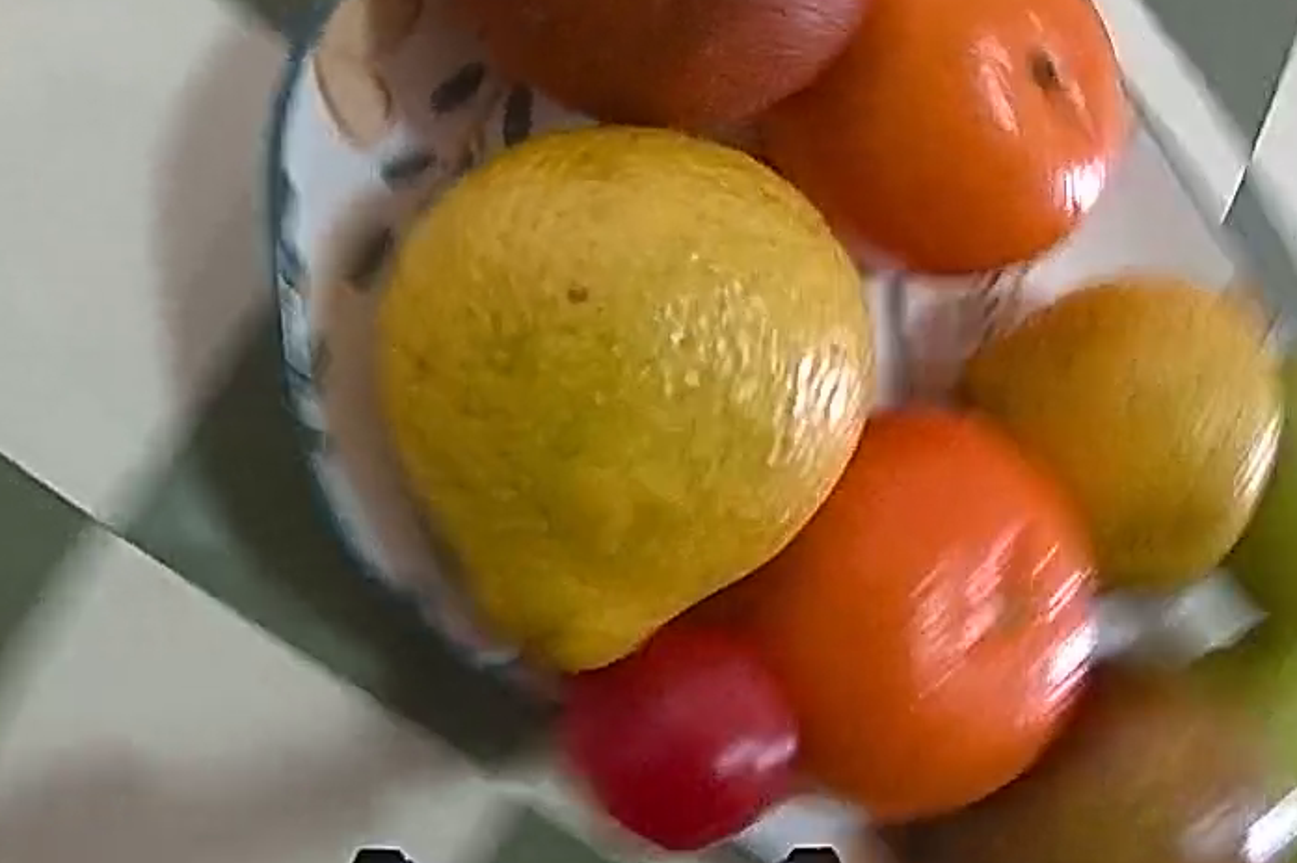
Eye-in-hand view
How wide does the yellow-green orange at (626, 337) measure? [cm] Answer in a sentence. The true width of the yellow-green orange at (626, 337) is 5.9 centimeters.
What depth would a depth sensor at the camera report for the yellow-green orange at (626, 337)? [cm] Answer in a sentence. Seen from the camera, the yellow-green orange at (626, 337) lies at a depth of 12.3 centimeters.
